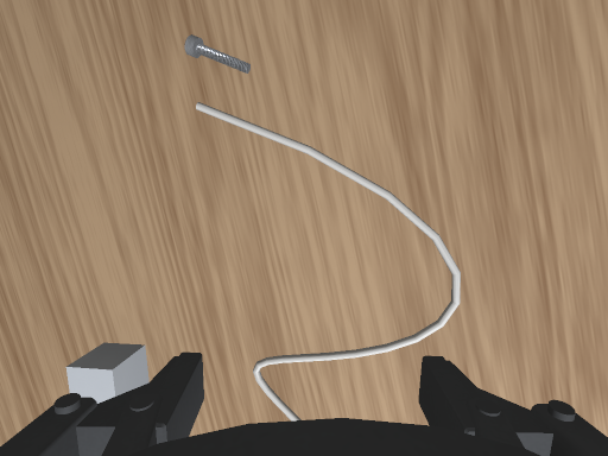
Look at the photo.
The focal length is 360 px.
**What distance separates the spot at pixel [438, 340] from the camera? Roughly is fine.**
182 mm

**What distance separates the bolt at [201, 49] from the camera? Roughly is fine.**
174 mm

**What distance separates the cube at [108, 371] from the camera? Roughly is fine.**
187 mm

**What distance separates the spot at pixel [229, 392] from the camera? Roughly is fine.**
208 mm

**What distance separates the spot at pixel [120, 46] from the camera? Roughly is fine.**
189 mm

